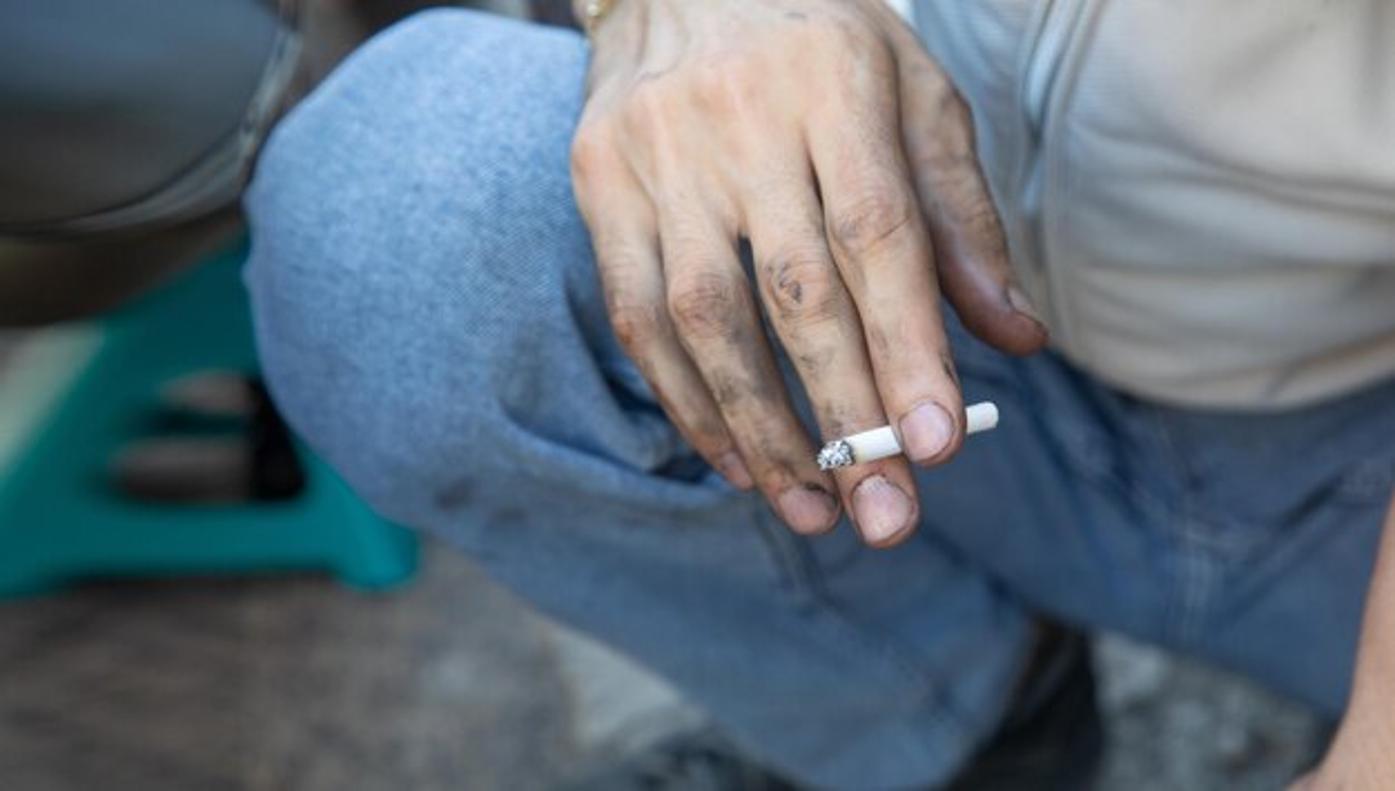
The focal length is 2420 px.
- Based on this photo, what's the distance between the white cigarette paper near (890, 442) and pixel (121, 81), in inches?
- Approximately 11.6 inches.
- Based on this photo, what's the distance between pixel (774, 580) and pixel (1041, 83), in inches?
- Approximately 7.1 inches.
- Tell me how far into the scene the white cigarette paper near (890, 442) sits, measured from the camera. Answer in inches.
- Approximately 23.7 inches.
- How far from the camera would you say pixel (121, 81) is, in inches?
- Approximately 29.6 inches.
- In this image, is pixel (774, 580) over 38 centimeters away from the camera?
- Yes.
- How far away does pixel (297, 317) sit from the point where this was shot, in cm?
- Approximately 69.1 centimeters.
